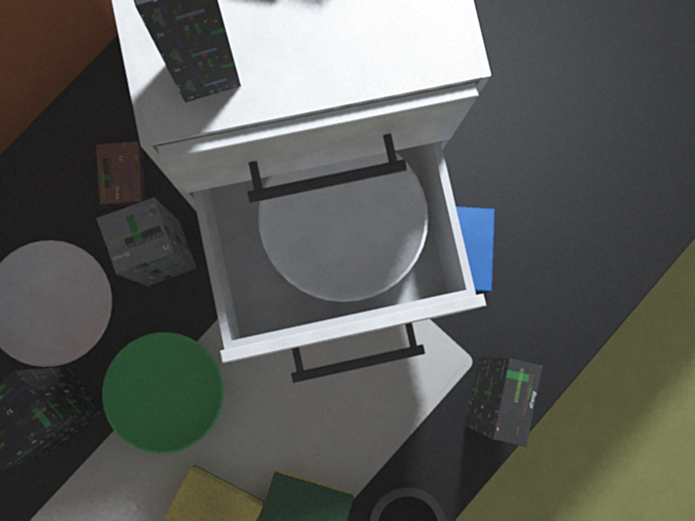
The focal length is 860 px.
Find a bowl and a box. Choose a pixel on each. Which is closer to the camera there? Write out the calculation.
Bowl: pixel (52, 303), depth ≈ 112.8 cm
Box: pixel (504, 398), depth ≈ 96.0 cm
Depths: 96.0 < 112.8
Closer to the camera: box
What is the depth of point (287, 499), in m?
1.09
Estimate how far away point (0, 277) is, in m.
1.11
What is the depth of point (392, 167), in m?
0.76
